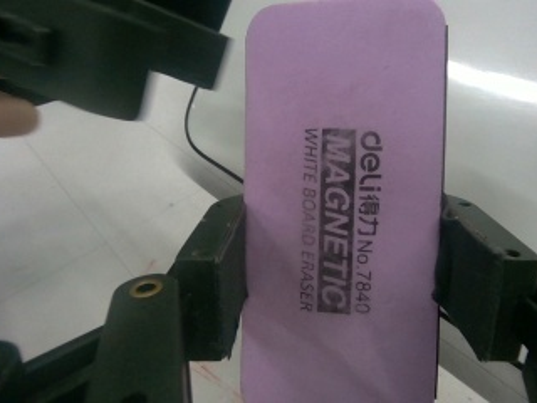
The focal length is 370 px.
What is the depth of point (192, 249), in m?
0.070
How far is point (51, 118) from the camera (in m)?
0.367
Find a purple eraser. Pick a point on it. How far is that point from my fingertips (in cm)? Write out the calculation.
Where the fingertips would meet: pixel (335, 222), depth: about 11.2 cm
Purple eraser: pixel (344, 61), depth: about 7.9 cm
Ahead = object depth - fingertip depth = 7.9 - 11.2 = -3.3 cm
Right of the fingertips: about -0.1 cm
Down from the fingertips: about -3.7 cm
Straight-line distance = sqrt(ahead^2 + right^2 + down^2) = sqrt((-3.3)^2 + (-0.1)^2 + (-3.7)^2) = 5.0 cm
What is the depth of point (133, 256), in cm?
23.3
